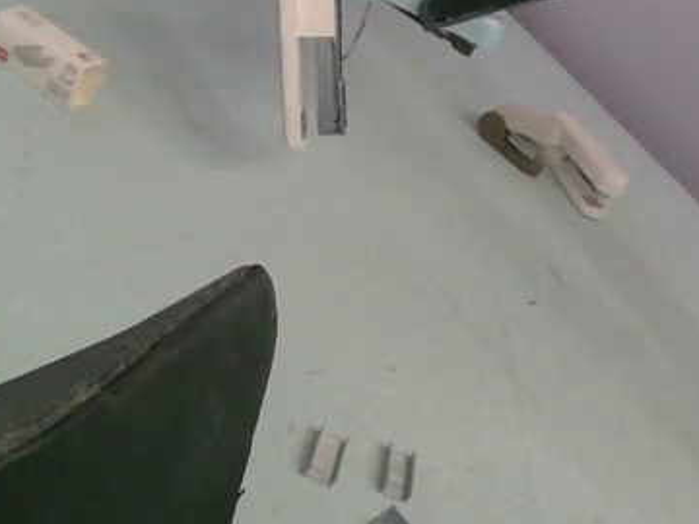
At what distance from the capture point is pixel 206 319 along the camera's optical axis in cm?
12.5

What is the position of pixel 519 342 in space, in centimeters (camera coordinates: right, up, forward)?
(10.5, -4.9, 50.8)

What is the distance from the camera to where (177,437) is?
0.12 metres

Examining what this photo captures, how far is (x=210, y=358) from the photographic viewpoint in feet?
0.42

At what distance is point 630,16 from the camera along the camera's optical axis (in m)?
0.89

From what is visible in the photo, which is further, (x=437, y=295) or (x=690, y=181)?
(x=690, y=181)

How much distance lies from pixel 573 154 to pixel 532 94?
15.3 cm

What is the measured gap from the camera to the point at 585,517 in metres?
0.43

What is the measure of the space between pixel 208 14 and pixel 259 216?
0.21 meters

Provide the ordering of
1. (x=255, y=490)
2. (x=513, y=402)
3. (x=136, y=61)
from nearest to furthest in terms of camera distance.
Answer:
(x=255, y=490) → (x=513, y=402) → (x=136, y=61)

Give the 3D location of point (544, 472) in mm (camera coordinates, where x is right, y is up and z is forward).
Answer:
(103, -110, 436)

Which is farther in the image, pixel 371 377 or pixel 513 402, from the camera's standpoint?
pixel 513 402

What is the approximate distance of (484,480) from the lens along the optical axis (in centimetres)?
41.5

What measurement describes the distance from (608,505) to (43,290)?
11.60 inches

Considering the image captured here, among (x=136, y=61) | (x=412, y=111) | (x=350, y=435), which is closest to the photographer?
(x=350, y=435)

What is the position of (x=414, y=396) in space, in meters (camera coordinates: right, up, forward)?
(0.035, -0.068, 0.436)

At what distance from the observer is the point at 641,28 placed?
2.904 feet

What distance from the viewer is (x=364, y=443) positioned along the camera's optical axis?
400 millimetres

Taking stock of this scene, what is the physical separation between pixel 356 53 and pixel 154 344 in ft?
1.99

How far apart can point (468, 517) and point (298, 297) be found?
140 millimetres

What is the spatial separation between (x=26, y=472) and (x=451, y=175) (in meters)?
0.55

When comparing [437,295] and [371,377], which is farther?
[437,295]

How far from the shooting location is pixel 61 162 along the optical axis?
44.8cm
